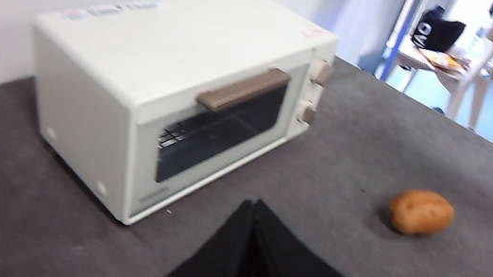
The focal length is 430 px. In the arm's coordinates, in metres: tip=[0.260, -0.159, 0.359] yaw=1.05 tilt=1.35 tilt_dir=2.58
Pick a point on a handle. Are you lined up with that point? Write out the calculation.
Handle: at (219, 99)
Going straight down, the gripper lands: below the image
Error right in the image ≈ -0.012 m
Error up in the image ≈ 0.312 m
Image right, in the arm's axes = (cos(yaw), sin(yaw)) = (cos(1.05), sin(1.05)) = (0.498, 0.867)
Image up, in the arm's axes = (-sin(yaw), cos(yaw)) = (-0.867, 0.498)
Move = error right × image right + error up × image up = -0.012 × (0.498, 0.867) + 0.312 × (-0.867, 0.498) = (-0.276, 0.145) m
New position = tip + move = (0.260, -0.159) + (-0.276, 0.145) = (-0.016, -0.014) m
Length of the move = √((-0.276)² + 0.145²) = 0.312 m
Lined up (within 0.02 m)? 0.312 ≥ 0.02, so no
